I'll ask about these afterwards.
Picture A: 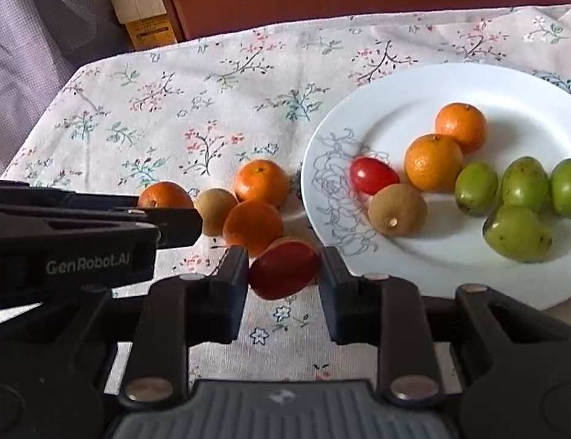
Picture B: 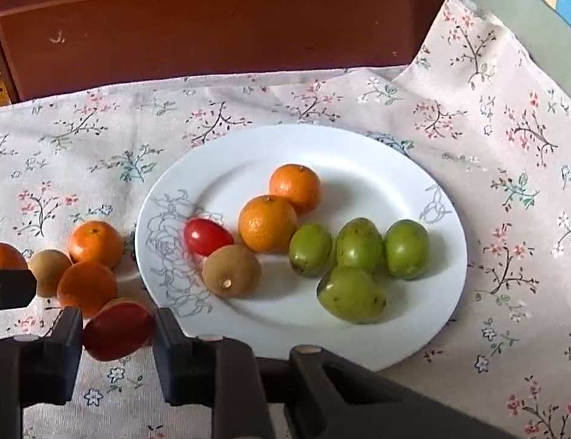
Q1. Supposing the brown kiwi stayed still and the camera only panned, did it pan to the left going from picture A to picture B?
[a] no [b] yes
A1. a

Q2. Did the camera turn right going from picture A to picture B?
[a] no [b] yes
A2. b

